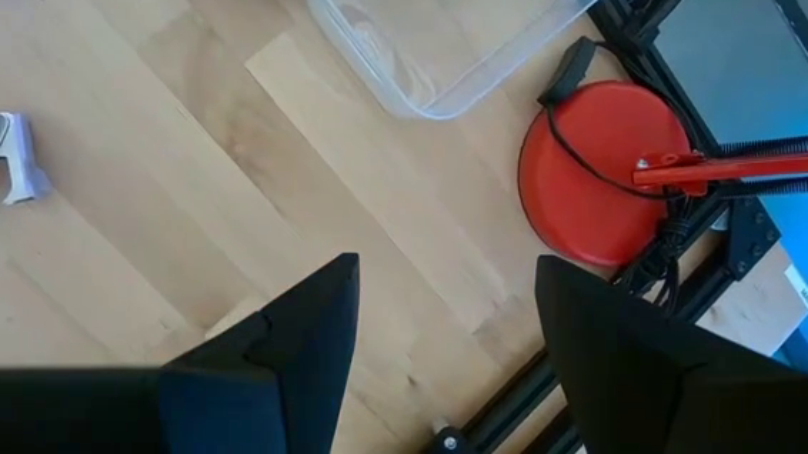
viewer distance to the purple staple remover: 26.7 cm
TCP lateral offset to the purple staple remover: left by 24.8 cm
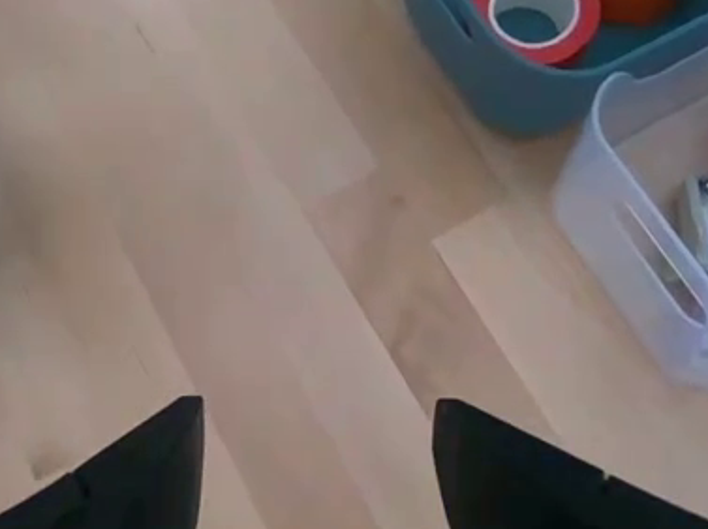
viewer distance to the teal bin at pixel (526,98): 26.2 cm
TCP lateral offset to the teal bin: right by 10.1 cm
